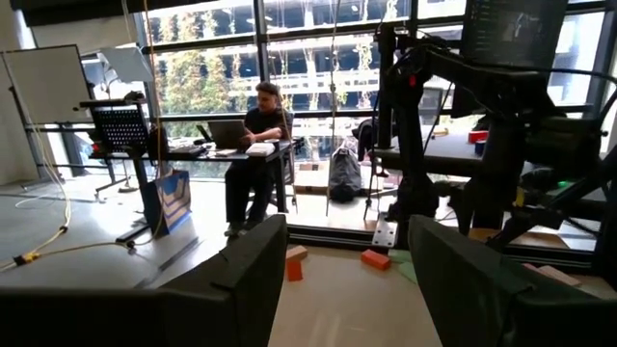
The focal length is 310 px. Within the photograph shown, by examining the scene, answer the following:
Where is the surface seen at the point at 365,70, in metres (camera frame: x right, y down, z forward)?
(0.548, -1.070, 3.143)

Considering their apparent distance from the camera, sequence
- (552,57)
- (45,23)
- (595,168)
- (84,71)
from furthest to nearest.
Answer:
(45,23), (84,71), (552,57), (595,168)

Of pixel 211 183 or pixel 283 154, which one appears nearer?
pixel 283 154

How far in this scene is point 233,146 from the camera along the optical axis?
2.41 metres

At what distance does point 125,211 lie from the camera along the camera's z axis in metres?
3.39

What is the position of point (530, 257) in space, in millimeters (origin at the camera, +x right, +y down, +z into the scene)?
(451, 167, 636)

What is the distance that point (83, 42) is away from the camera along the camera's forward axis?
12.070 ft

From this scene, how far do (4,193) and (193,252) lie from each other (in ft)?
12.12

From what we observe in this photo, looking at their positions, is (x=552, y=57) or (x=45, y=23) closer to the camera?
(x=552, y=57)

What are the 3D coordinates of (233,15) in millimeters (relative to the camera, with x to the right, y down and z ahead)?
(-814, -1685, 3246)

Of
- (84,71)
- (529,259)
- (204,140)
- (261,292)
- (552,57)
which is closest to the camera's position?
(261,292)

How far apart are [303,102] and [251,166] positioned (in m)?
1.34

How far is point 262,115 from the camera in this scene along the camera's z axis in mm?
2545

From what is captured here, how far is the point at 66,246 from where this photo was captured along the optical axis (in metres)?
2.73

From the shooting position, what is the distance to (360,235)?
0.77 m

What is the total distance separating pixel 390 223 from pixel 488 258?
0.77 m

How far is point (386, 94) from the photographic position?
653 millimetres

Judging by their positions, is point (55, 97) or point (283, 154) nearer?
point (283, 154)

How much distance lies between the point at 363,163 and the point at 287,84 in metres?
1.18

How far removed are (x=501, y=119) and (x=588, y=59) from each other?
339.0cm

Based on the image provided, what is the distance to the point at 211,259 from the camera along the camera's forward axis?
0.07 meters

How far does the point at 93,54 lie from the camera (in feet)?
11.57

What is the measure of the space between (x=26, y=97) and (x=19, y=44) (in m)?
0.92
